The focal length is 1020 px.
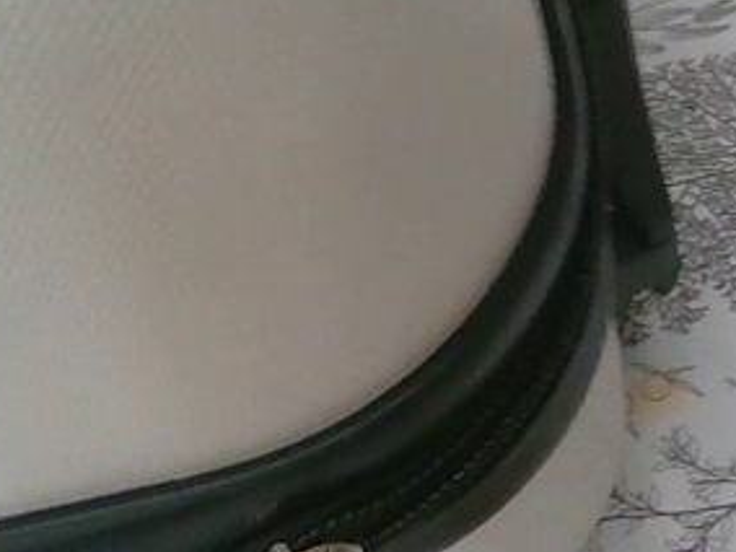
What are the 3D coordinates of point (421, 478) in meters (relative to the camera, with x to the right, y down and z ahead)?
(0.007, 0.026, 0.133)

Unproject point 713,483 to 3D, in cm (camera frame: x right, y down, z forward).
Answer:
(7.4, 4.4, 21.2)

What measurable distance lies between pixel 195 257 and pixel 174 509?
3.5 cm

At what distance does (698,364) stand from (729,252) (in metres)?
0.030

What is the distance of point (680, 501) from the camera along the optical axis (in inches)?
8.37

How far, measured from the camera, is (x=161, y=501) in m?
0.125

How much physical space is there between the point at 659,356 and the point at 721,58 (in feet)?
0.295

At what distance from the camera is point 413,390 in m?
0.126

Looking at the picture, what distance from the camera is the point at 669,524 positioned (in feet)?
0.692

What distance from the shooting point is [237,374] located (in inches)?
4.63

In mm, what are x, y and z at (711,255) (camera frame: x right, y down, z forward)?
(82, -5, 238)

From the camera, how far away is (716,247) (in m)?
0.239

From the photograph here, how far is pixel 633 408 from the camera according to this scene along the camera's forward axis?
0.227 m

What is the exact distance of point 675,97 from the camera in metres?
0.266

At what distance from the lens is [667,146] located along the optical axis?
25.9 centimetres
